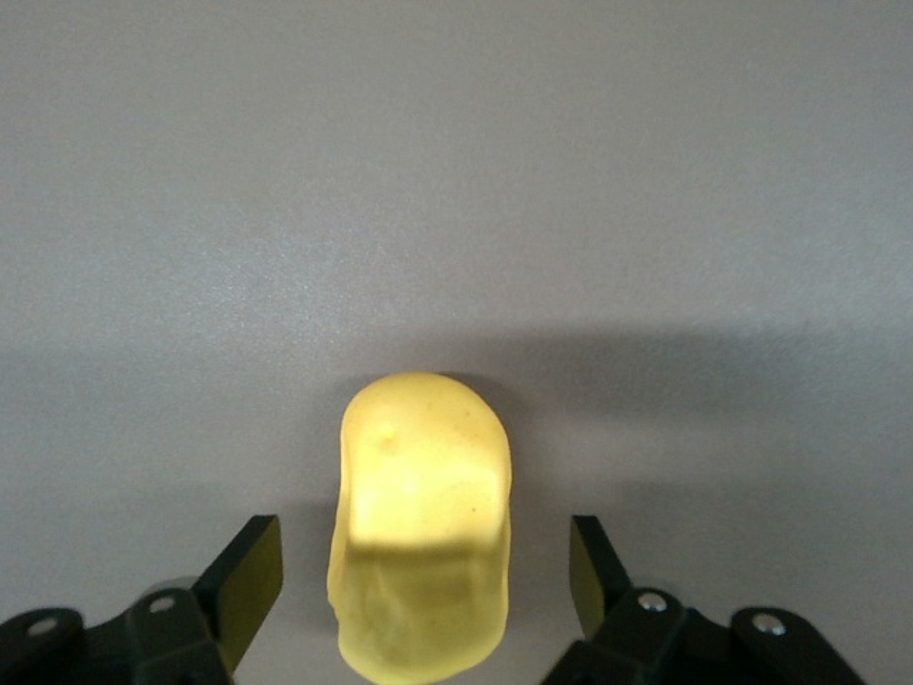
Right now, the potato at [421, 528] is 20 mm from the gripper tips.
